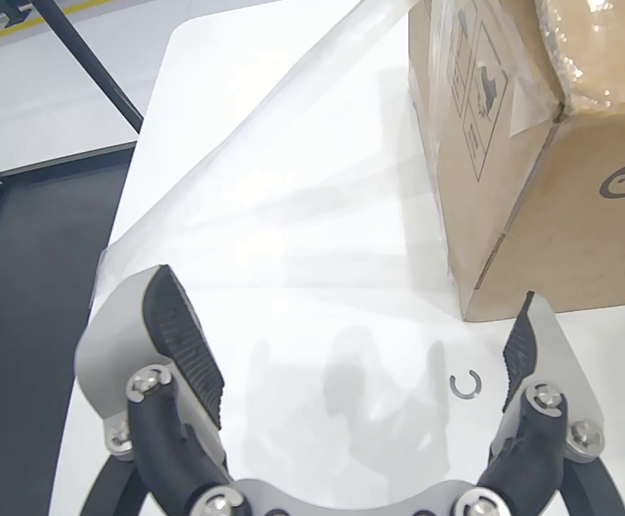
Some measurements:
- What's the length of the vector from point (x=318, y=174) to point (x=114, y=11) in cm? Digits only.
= 229.8
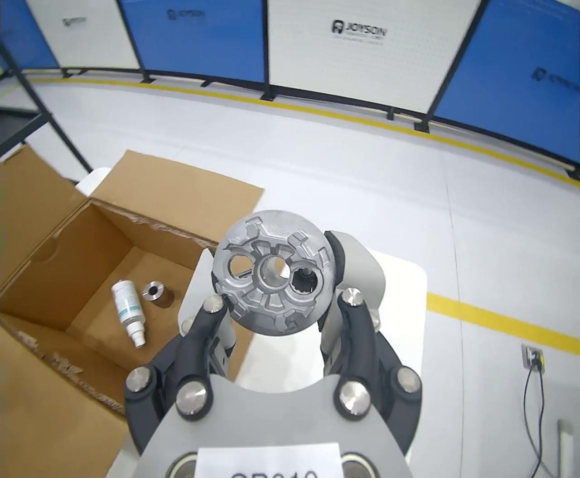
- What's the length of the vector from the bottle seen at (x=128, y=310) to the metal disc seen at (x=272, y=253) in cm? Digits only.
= 41.0
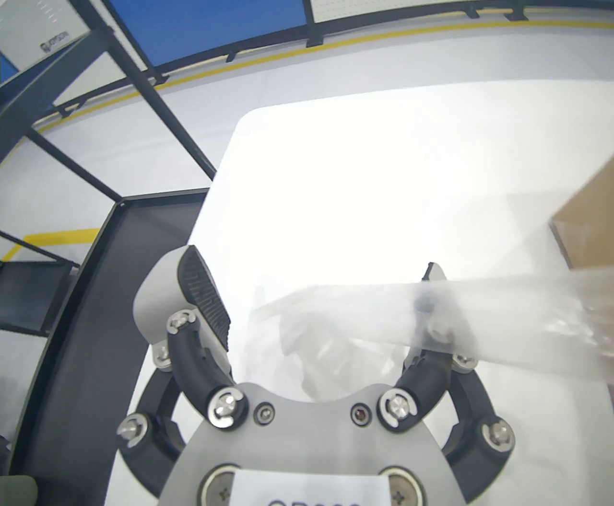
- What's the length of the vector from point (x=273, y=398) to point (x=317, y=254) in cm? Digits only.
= 15.4
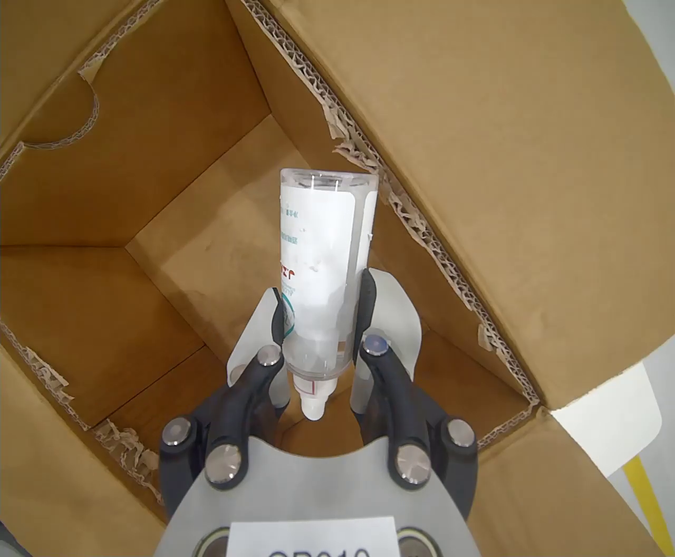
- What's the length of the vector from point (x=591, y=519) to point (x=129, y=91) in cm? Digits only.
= 34.3
